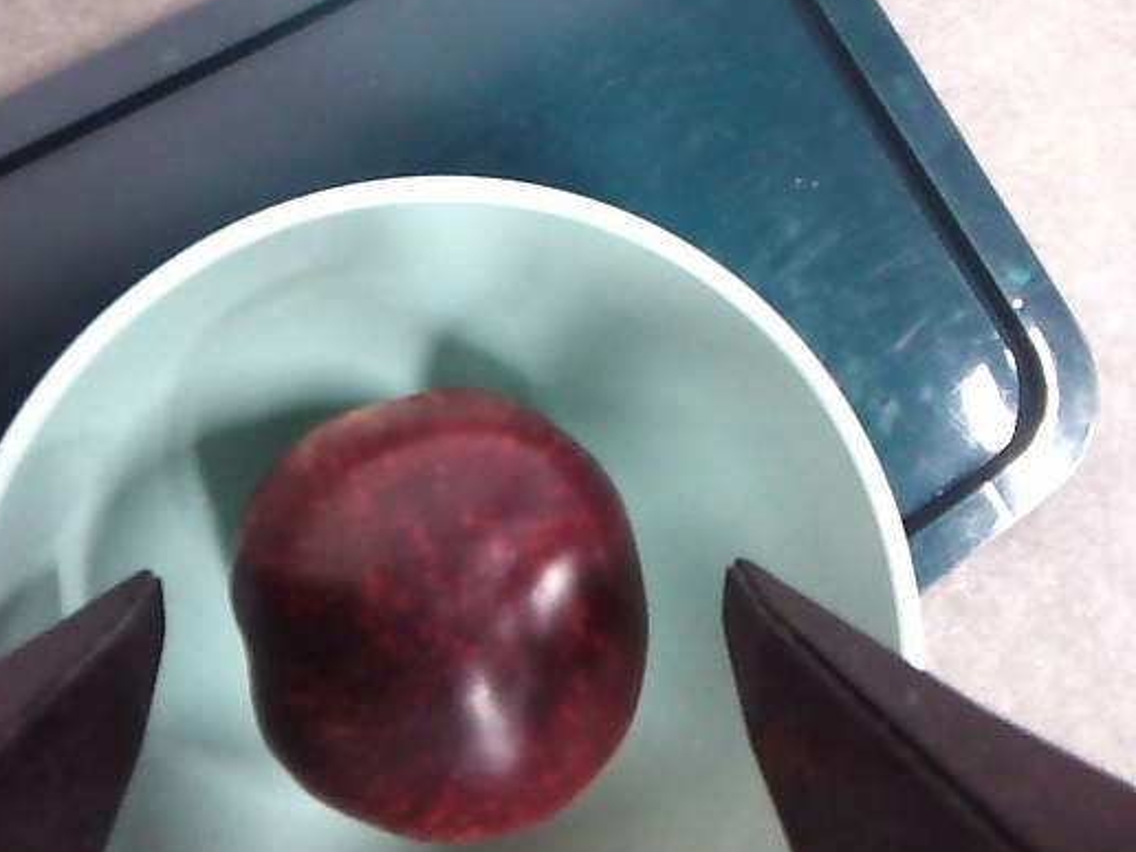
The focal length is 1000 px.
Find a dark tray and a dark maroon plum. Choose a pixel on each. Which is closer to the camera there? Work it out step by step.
Dark tray: pixel (608, 89), depth: about 19.9 cm
Dark maroon plum: pixel (443, 610), depth: about 11.5 cm
Comparison: 11.5 < 19.9
Closer to the camera: dark maroon plum
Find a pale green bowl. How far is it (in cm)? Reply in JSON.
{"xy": [762, 399], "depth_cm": 15.3}
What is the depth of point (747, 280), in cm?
19.8
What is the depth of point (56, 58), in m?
0.184
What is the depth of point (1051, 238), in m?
0.214
